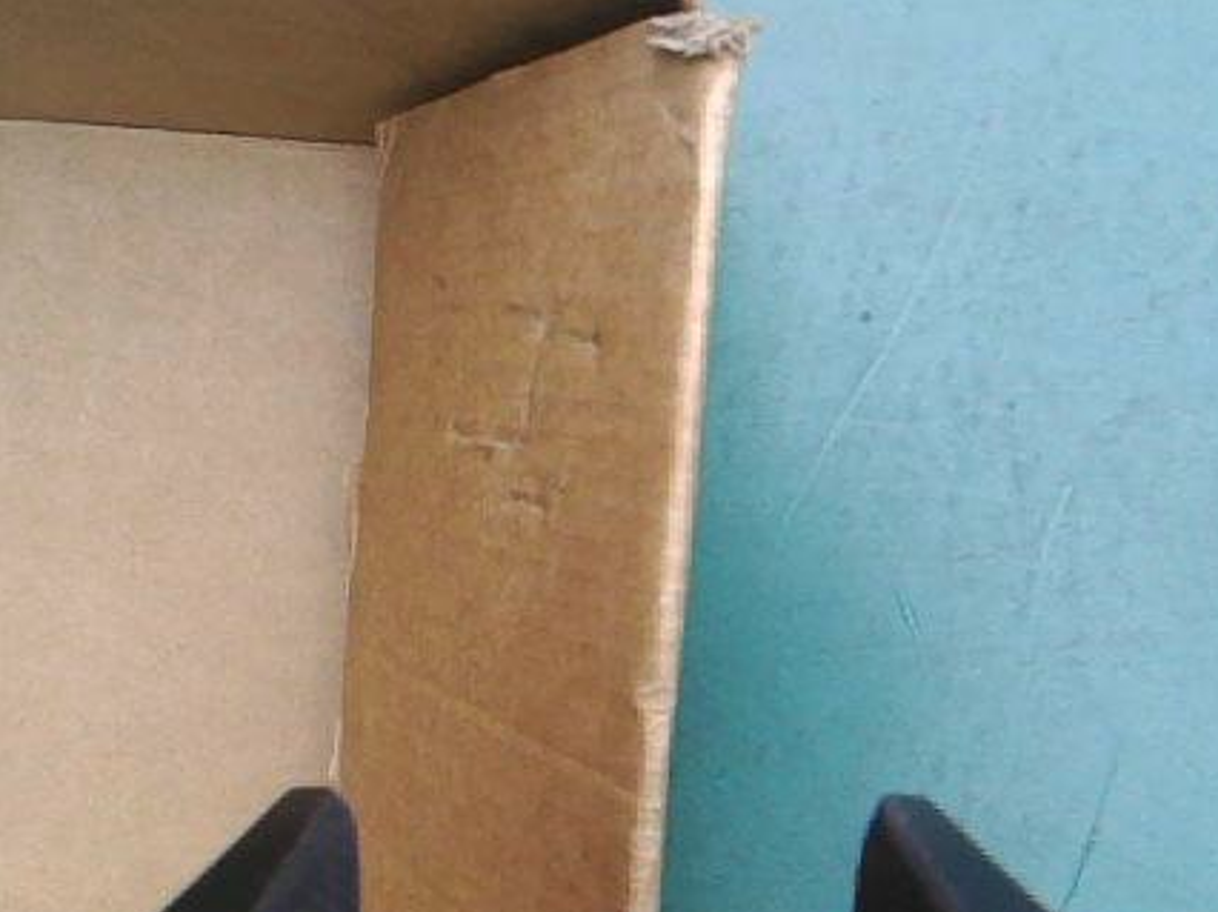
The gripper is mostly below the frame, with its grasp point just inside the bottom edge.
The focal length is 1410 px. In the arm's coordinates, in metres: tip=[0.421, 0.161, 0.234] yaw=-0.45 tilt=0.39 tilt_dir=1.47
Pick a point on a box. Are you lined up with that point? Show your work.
Box: pixel (195, 304)
Where the gripper would land: (649, 799)
Offset right in the image ≈ -0.095 m
Offset up in the image ≈ 0.072 m
Image right, in the arm's axes = (cos(yaw), sin(yaw)) = (cos(-0.45), sin(-0.45)) = (0.900, -0.435)
Image up, in the arm's axes = (-sin(yaw), cos(yaw)) = (0.435, 0.900)
Move = offset right × image right + offset up × image up = -0.095 × (0.900, -0.435) + 0.072 × (0.435, 0.900) = (-0.054, 0.106) m
New position = tip + move = (0.421, 0.161) + (-0.054, 0.106) = (0.367, 0.267) m
Length of the move = √((-0.054)² + 0.106²) = 0.119 m
Lined up (within 0.02 m)? 0.119 ≥ 0.02, so no
